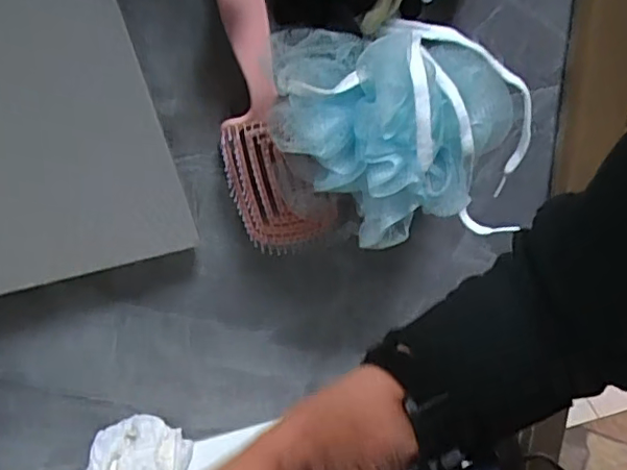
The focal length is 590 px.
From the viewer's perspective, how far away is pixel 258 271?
526mm

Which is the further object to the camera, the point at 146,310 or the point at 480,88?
the point at 146,310

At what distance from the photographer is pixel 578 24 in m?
0.431

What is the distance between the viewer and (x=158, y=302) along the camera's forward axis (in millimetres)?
527

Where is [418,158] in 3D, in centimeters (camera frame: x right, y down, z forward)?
(6.0, -4.3, 33.1)

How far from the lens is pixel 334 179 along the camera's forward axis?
374 millimetres

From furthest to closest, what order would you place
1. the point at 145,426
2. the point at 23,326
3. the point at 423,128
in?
1. the point at 145,426
2. the point at 23,326
3. the point at 423,128

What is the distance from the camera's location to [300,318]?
1.866 feet

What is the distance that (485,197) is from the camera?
1.666ft

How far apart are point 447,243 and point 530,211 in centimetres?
8.4

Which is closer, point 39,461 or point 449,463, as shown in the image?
point 449,463

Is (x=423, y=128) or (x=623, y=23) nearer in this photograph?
(x=423, y=128)

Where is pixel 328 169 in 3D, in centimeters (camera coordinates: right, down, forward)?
(1.0, -4.1, 37.3)

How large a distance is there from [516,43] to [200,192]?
0.268 meters

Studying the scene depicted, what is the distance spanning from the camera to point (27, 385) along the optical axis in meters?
0.562

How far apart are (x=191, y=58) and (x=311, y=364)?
0.340 metres

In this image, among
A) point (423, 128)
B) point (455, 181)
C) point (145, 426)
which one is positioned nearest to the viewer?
point (423, 128)

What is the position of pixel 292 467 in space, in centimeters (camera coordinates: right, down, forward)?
(-0.9, 10.6, 27.6)

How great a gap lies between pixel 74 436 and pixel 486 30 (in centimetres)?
53.5

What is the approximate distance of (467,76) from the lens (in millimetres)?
345

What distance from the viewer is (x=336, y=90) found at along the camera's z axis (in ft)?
1.151

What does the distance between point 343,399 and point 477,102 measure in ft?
0.619

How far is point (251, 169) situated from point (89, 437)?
1.162 feet
